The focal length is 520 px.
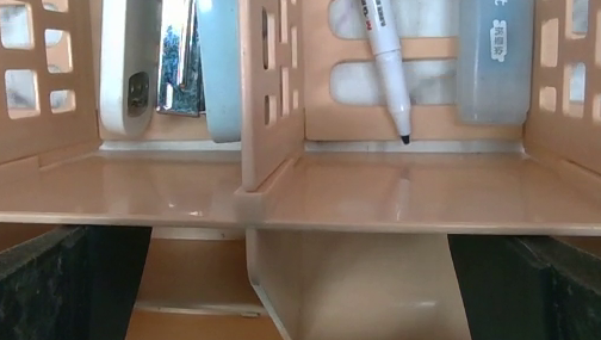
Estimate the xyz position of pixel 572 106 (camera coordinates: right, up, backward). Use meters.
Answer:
(0.080, 0.019, -0.149)

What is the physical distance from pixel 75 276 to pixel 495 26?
0.146 metres

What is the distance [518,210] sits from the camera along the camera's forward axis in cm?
11.5

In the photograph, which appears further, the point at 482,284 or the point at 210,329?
the point at 210,329

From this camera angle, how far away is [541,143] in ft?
0.546

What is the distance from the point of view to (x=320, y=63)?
0.617 ft

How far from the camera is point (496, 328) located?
11.1 cm

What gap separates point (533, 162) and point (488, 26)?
4.8 cm

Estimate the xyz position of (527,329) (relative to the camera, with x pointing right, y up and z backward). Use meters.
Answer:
(0.041, -0.029, -0.094)

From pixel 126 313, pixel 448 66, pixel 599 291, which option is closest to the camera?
pixel 599 291

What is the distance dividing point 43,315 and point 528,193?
0.365 ft

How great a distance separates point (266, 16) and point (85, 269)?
0.245 feet

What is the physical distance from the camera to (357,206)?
0.398ft

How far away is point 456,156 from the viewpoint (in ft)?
0.594

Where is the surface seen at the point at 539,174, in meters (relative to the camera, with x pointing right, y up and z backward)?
(0.070, -0.001, -0.150)

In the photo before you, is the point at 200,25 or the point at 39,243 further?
the point at 200,25

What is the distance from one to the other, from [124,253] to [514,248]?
0.304ft

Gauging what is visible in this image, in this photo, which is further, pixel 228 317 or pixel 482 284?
pixel 228 317

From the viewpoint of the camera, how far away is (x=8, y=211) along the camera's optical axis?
12.4 centimetres

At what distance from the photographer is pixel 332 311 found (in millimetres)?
200

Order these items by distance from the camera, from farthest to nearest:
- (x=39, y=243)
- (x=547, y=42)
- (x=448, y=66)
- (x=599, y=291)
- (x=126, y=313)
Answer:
(x=448, y=66) → (x=547, y=42) → (x=126, y=313) → (x=39, y=243) → (x=599, y=291)

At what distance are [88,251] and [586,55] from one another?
13.5 cm

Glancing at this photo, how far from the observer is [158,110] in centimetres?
20.0
